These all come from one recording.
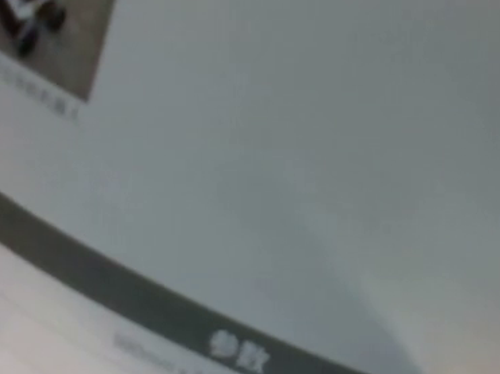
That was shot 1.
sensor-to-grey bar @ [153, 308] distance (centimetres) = 12
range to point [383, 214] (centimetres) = 11
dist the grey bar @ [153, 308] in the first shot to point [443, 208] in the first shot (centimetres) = 4
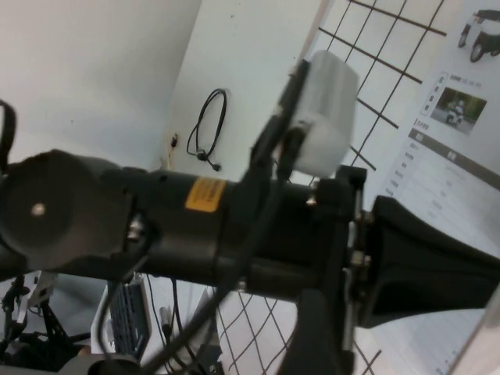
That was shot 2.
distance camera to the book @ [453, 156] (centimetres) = 33
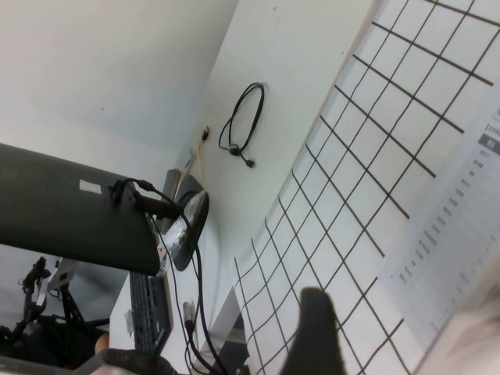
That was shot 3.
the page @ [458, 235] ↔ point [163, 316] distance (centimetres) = 68
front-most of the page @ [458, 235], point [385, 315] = page @ [458, 235]
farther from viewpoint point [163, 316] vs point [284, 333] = point [163, 316]
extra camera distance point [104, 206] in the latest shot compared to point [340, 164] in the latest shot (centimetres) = 31
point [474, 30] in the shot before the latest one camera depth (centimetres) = 34
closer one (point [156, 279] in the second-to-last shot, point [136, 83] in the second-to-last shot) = point [156, 279] in the second-to-last shot
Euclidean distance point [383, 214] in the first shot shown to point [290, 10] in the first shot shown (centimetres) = 3
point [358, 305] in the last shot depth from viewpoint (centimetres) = 42
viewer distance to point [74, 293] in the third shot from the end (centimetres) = 12
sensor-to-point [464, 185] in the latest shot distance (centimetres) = 34
